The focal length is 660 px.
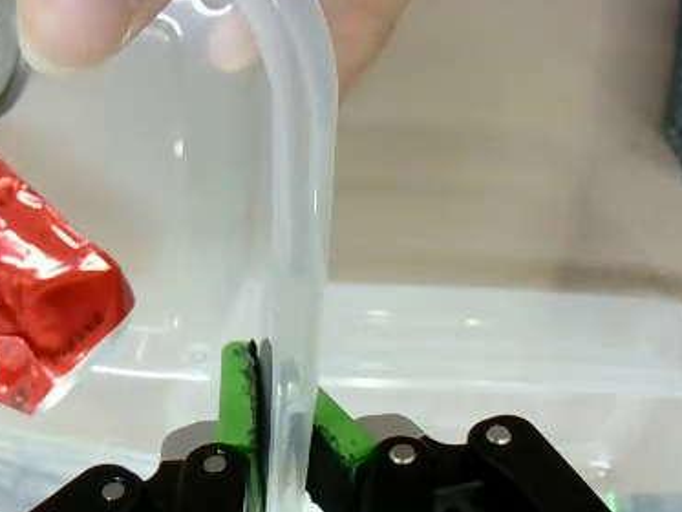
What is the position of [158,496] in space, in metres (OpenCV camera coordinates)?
(-0.029, 0.040, 0.102)

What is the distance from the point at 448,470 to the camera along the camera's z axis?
11.2cm

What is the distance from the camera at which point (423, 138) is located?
330 mm

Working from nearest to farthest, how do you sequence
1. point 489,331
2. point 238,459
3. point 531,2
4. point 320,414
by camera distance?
1. point 238,459
2. point 320,414
3. point 531,2
4. point 489,331

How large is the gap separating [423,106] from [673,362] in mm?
183

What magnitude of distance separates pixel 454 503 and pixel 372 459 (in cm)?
1.7

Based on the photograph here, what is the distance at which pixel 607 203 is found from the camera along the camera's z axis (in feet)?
1.133

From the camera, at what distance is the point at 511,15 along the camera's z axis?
29.2 cm

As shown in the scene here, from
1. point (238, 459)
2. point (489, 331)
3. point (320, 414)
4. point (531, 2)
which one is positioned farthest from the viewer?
point (489, 331)

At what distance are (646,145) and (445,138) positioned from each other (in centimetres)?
11.0

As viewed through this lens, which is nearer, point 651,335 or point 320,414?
point 320,414

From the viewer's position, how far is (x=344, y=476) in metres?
0.117

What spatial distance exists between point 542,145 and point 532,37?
57mm

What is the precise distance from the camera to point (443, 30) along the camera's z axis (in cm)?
29.8

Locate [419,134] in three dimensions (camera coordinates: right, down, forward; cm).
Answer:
(4.0, -6.1, 32.9)

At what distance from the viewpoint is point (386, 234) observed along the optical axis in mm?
363

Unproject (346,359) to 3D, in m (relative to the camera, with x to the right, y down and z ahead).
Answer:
(0.003, 0.048, 0.309)

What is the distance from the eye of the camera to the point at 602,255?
364mm

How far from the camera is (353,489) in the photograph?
0.374ft

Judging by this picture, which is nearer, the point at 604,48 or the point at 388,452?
the point at 388,452

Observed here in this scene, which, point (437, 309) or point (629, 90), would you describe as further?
point (437, 309)

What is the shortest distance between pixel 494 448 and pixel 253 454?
0.043 meters

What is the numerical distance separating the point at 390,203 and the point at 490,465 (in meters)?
0.252
